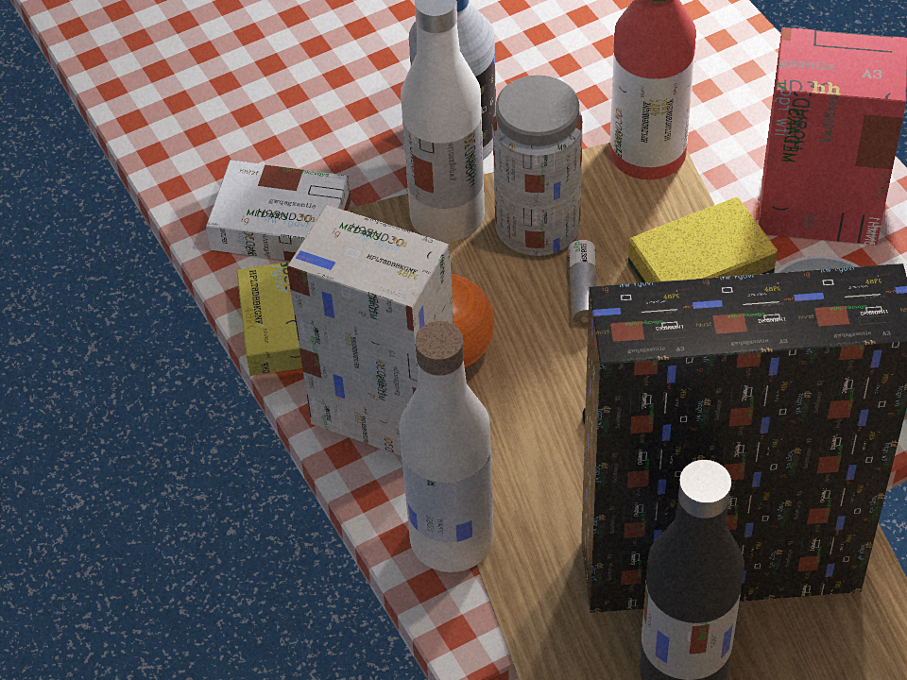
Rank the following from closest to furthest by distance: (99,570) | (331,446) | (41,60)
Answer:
1. (331,446)
2. (99,570)
3. (41,60)

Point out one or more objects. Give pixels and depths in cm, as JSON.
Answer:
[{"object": "battery", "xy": [581, 279], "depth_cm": 157.1}]

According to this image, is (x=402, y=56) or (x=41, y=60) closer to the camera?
(x=402, y=56)

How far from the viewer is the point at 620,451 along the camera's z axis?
4.139 feet

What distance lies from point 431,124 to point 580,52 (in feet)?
0.906

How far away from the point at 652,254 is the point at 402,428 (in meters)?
0.319

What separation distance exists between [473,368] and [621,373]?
0.362 metres

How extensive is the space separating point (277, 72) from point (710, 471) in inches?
27.07

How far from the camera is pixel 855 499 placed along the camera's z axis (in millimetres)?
1324

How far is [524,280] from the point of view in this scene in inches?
62.94

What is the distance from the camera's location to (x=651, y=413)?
123.1cm

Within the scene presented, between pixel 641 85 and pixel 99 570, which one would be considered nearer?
pixel 641 85

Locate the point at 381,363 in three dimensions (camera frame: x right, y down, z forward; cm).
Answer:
(-5.0, 1.6, 141.7)

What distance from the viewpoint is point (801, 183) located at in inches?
61.68

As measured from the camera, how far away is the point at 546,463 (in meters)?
1.495

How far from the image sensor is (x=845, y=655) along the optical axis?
139.2 centimetres

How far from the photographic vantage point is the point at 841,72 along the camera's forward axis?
4.923ft

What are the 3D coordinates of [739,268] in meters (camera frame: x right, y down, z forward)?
(0.218, -0.054, 1.566)
